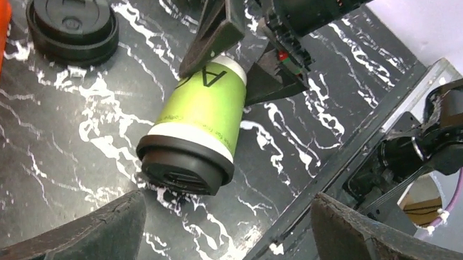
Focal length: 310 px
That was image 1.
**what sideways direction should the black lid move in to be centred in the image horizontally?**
right

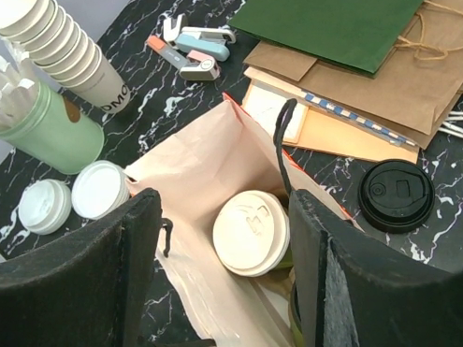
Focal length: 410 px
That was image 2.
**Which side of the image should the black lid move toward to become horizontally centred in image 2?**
left

